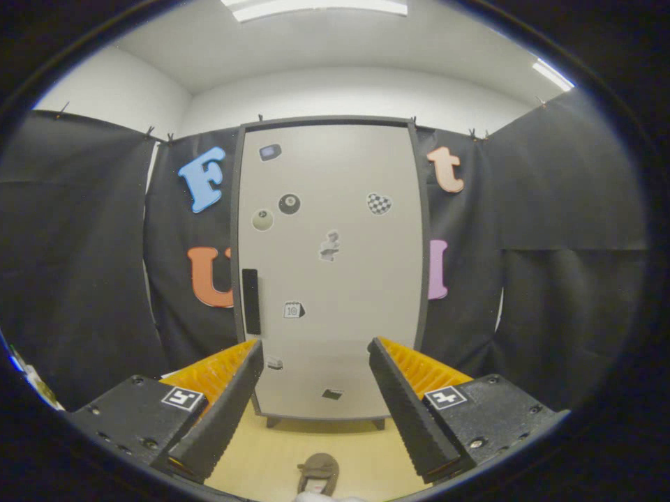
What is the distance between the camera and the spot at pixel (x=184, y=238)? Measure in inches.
36.3 inches.

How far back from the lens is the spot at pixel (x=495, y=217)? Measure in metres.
0.882 metres.

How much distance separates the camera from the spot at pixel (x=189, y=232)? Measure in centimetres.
92.0 centimetres.

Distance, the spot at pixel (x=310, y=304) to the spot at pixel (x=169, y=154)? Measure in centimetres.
127.4 centimetres.

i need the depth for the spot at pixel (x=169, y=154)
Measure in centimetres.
91.8 centimetres.

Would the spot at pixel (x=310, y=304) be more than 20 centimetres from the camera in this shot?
Yep.

